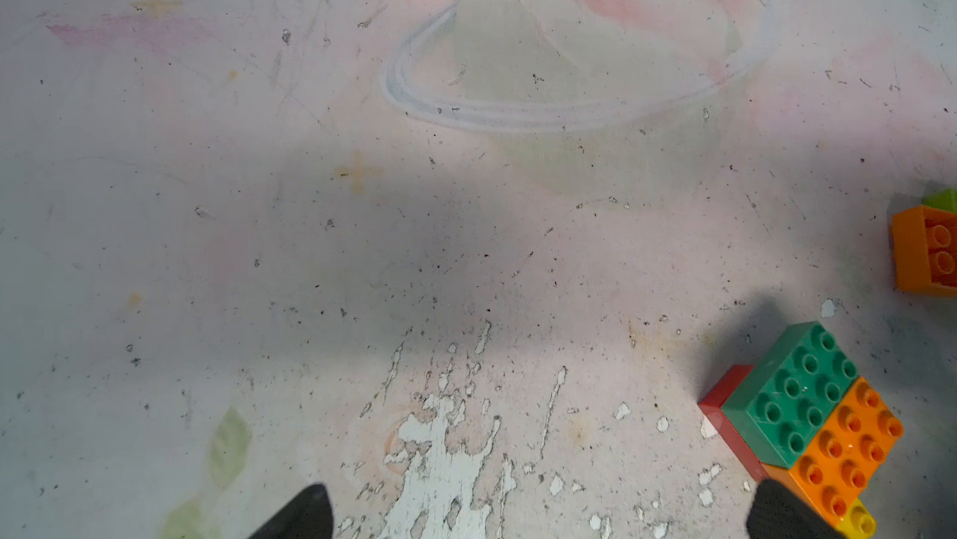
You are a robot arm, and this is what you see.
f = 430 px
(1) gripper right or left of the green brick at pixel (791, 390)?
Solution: Left.
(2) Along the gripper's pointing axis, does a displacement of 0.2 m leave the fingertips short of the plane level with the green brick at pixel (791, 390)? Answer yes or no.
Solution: No.
